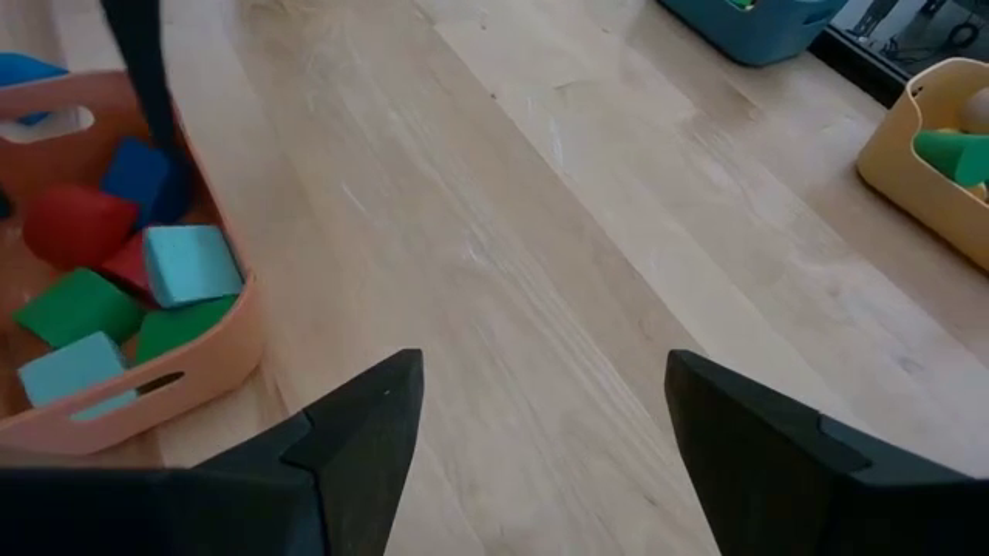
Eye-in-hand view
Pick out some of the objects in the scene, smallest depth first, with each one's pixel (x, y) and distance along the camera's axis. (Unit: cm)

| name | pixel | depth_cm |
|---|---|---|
| orange plastic bin | [176, 382] | 17.3 |
| light blue block | [81, 365] | 18.6 |
| green block | [163, 331] | 19.7 |
| green block | [82, 303] | 20.1 |
| light blue block | [186, 264] | 20.7 |
| red block | [68, 226] | 21.1 |
| red block | [125, 267] | 21.2 |
| dark blue block | [139, 173] | 23.3 |
| dark blue block | [14, 68] | 26.7 |
| green block | [963, 159] | 28.8 |
| yellow plastic bin | [938, 98] | 34.1 |

